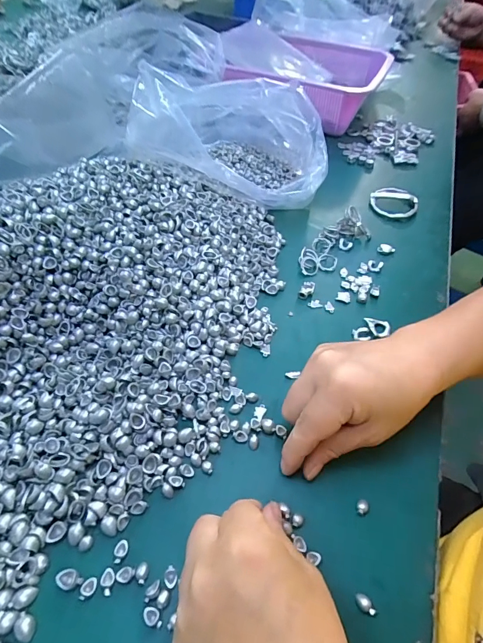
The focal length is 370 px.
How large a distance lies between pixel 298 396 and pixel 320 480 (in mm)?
64

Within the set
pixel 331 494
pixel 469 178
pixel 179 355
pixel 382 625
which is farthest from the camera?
pixel 469 178

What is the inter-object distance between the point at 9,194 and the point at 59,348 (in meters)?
0.162

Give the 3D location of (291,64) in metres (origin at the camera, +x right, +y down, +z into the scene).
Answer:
(0.088, -0.457, 0.658)

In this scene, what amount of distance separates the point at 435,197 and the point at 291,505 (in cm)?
43.1

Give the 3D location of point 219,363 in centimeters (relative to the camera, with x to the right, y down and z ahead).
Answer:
(-1.9, 3.6, 31.5)

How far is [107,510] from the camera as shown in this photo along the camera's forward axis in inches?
9.43

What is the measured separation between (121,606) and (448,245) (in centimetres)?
46.0

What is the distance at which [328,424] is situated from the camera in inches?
9.18

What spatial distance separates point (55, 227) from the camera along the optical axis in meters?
0.342

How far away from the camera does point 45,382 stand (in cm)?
29.0

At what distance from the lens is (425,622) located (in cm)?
21.2

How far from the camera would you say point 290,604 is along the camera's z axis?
0.507ft

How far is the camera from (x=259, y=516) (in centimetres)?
18.8

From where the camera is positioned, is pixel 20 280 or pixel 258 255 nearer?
pixel 20 280

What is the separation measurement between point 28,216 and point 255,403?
26.6 cm

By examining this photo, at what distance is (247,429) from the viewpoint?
0.919 ft

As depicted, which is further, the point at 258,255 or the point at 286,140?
the point at 286,140

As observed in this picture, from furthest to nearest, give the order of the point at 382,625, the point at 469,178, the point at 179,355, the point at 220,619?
the point at 469,178
the point at 179,355
the point at 382,625
the point at 220,619

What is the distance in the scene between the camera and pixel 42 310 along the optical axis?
12.52 inches

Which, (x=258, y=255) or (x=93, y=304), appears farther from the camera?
(x=258, y=255)

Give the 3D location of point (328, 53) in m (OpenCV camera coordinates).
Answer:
(0.153, -0.470, 0.651)

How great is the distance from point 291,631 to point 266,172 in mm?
478
